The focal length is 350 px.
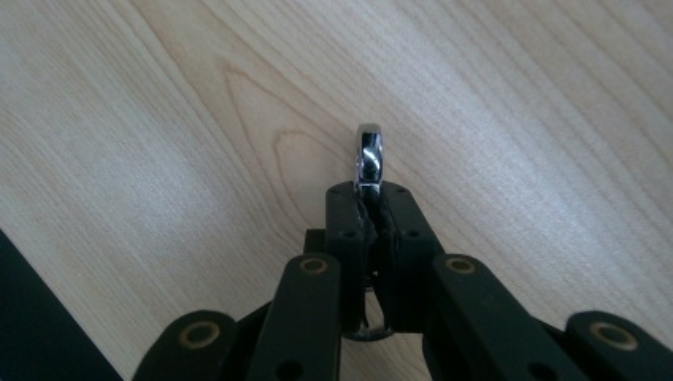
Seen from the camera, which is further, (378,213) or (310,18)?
(310,18)

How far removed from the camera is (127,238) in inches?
4.61

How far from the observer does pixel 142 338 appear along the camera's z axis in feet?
0.383

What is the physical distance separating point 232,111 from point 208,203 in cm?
3.2

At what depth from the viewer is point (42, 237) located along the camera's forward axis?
0.119 meters

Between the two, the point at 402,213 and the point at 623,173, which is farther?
the point at 623,173

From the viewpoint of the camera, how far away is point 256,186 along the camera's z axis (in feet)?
0.373

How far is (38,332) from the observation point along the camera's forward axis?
4.80 inches

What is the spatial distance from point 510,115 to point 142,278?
0.133 m

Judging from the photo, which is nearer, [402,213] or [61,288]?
[402,213]

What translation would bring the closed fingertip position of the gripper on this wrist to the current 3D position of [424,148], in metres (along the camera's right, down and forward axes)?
(0.020, -0.022, -0.002)

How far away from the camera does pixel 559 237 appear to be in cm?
10.8

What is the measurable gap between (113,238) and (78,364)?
0.155ft

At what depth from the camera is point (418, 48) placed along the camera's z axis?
0.110 m

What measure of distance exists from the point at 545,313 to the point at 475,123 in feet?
0.211

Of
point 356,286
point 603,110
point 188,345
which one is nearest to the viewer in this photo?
point 188,345

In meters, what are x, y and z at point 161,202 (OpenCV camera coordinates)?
(-0.059, 0.004, 0.116)

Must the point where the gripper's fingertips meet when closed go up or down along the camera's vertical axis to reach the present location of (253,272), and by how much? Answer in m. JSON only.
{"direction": "down", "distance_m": 0.018}

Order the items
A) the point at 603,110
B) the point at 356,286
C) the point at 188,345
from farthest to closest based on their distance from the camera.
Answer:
the point at 603,110, the point at 356,286, the point at 188,345

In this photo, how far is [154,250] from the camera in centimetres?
11.6

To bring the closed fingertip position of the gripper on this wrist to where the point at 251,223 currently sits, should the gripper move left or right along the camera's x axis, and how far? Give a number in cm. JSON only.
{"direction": "left", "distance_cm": 3.7}

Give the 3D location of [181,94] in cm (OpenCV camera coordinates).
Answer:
(-5.2, -3.3, 11.5)

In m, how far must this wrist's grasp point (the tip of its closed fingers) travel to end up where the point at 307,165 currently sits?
0.025

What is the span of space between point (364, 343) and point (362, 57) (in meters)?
0.093

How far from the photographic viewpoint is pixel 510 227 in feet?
0.357

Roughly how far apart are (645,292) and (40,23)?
0.719 feet

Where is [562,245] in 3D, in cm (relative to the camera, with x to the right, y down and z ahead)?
(7.2, 1.7, 10.8)
